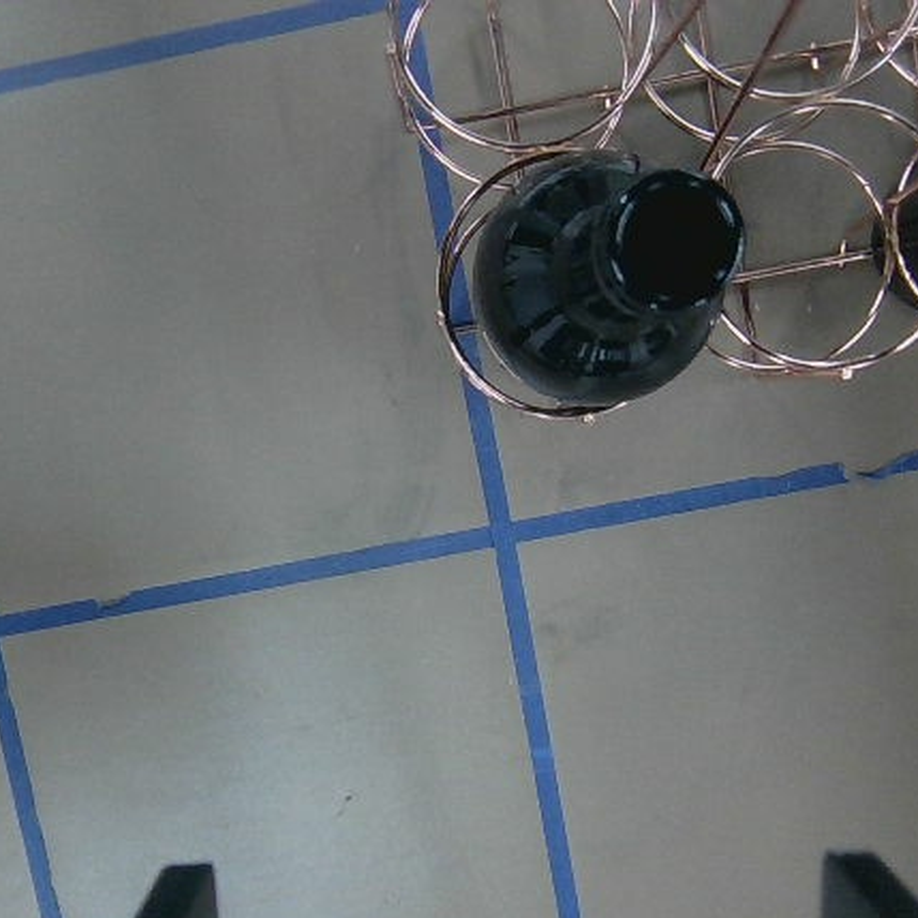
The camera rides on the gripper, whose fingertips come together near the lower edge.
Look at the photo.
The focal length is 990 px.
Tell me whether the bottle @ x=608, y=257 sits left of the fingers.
no
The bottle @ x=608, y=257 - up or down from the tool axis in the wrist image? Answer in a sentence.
To line up on the bottle @ x=608, y=257, the camera view shows the gripper should go up.
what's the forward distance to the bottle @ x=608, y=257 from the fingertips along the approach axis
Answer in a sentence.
Only counting the approach direction, the bottle @ x=608, y=257 is forward of the fingertip plane by 3.5 centimetres.
